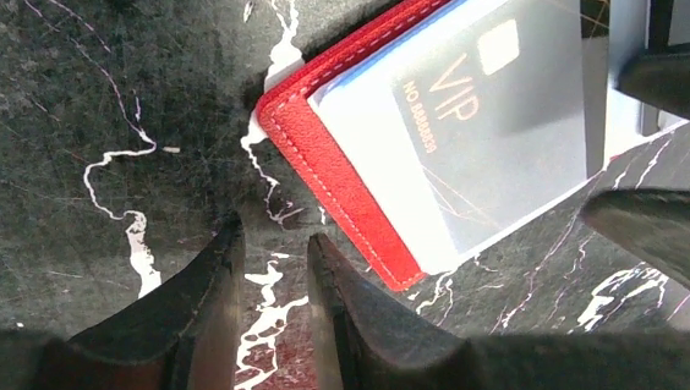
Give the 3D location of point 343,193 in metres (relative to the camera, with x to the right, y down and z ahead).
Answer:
(-0.001, 0.000, 0.140)

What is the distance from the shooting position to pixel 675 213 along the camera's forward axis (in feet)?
0.39

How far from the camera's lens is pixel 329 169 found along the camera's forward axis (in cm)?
13.2

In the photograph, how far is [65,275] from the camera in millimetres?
133

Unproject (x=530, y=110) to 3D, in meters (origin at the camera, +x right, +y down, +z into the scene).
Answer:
(0.047, -0.022, 0.142)

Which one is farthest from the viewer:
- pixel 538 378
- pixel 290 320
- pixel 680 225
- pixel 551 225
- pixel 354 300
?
pixel 551 225

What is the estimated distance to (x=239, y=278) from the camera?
0.471 feet

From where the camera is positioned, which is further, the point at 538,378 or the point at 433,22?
the point at 433,22

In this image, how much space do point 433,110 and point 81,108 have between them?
0.08 metres

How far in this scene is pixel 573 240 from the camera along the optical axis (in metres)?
0.23

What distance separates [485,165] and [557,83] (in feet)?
0.09

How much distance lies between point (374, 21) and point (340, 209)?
0.05 meters

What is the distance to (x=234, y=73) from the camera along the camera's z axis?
0.360 ft

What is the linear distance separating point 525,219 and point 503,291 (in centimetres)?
7.2

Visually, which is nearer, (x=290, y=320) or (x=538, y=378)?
(x=538, y=378)

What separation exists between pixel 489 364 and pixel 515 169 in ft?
0.43

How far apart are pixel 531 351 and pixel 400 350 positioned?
3.7cm

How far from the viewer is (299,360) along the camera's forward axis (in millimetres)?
218

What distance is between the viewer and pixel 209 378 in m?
0.09

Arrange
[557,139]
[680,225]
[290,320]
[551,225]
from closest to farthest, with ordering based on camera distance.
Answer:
[680,225]
[557,139]
[290,320]
[551,225]

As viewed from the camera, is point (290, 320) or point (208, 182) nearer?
point (208, 182)

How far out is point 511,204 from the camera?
171mm

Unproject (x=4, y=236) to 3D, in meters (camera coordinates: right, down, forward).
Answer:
(-0.080, 0.010, 0.116)
